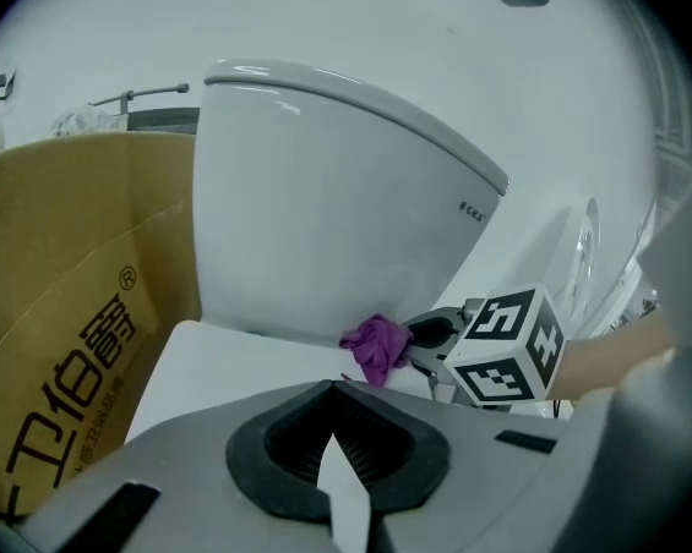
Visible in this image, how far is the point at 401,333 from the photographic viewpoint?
0.751 feet

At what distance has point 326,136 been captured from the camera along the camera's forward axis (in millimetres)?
145

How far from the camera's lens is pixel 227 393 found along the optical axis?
0.490 feet

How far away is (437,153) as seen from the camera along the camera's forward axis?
0.161 m

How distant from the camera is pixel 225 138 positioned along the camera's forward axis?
131 millimetres

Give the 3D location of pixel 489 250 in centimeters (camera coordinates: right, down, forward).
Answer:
(43.1, -8.4, 48.8)

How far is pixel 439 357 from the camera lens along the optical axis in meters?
0.185

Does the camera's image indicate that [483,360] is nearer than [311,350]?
Yes

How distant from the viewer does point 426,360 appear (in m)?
0.192

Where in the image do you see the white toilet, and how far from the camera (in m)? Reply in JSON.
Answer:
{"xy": [316, 212], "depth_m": 0.182}

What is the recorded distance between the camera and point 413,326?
25.3 centimetres

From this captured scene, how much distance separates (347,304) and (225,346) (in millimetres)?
164

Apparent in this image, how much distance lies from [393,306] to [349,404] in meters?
0.196

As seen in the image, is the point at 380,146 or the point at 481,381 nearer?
the point at 481,381

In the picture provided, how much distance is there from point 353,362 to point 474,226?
0.236 m

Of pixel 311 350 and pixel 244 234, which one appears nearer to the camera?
pixel 244 234

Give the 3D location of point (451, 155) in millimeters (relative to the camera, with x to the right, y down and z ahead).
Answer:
(110, -126, 163)

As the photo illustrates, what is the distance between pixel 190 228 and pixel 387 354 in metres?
0.427
